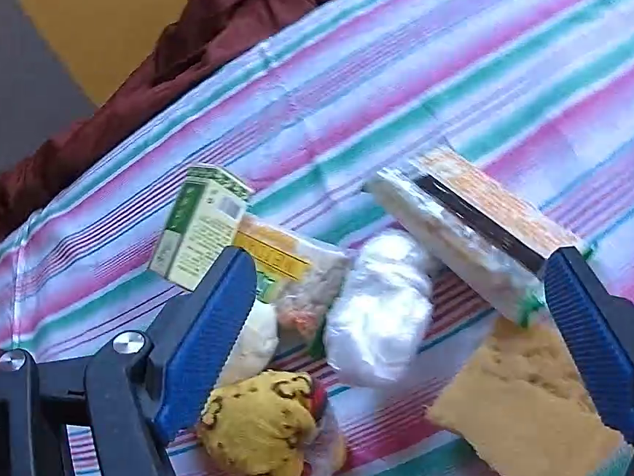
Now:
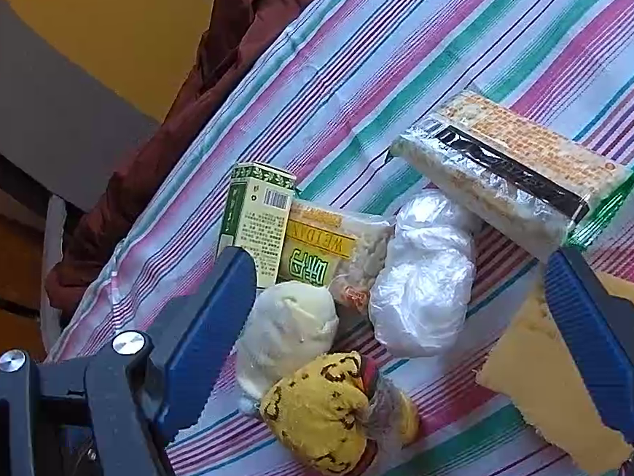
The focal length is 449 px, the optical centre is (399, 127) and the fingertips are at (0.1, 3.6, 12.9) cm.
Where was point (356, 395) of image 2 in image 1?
[305, 415]
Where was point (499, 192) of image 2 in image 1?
[471, 243]
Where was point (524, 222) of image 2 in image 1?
[490, 273]
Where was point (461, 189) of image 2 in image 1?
[432, 234]
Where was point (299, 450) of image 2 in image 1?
[235, 464]
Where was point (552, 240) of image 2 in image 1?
[516, 292]
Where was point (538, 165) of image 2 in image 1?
[507, 224]
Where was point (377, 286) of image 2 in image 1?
[336, 312]
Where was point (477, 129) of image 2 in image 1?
[453, 182]
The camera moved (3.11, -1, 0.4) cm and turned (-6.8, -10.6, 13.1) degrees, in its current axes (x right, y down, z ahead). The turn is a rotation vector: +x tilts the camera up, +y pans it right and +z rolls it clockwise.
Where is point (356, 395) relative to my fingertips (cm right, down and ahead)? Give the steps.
In image 1: (305, 415)
Lens distortion: noticeable, but triangulation still works here
Corrected for the turn = (305, 415) rotated by (6.8, 10.6, -13.1) degrees = (449, 347)
Disparity in x = 449 - 356 = 93 px
Pixels from centre = 449 - 399 = 50 px
Depth = (focal length * move right - pixels from centre * move ahead) / disparity = (449 * 3.11 - 50 * 0.4) / 93 = (1396.39 - 20) / 93 = 1376.39 / 93 = 14.8 cm
Right of the camera ~ -1.6 cm
Down from the camera ~ 10.2 cm
From the fingertips = (right, down, depth) - fingertips = (-1.6, 10.2, 14.8) - (0.1, 3.6, 12.9) = (-1.7, 6.6, 1.9) cm
Would the fingertips close on that exact spot? no
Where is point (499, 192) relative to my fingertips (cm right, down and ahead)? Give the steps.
In image 1: (471, 243)
Lens distortion: small
Corrected for the turn = (471, 243) rotated by (6.8, 10.6, -13.1) degrees = (576, 163)
Disparity in x = 576 - 499 = 77 px
Pixels from centre = 576 - 399 = 177 px
Depth = (focal length * move right - pixels from centre * move ahead) / disparity = (449 * 3.11 - 177 * 0.4) / 77 = (1396.39 - 70.8) / 77 = 1325.59 / 77 = 17.2 cm
Right of the camera ~ 4.0 cm
Down from the camera ~ 2.6 cm
From the fingertips = (right, down, depth) - fingertips = (4.0, 2.6, 17.2) - (0.1, 3.6, 12.9) = (3.9, -1.0, 4.3) cm
Would the fingertips close on that exact spot? no
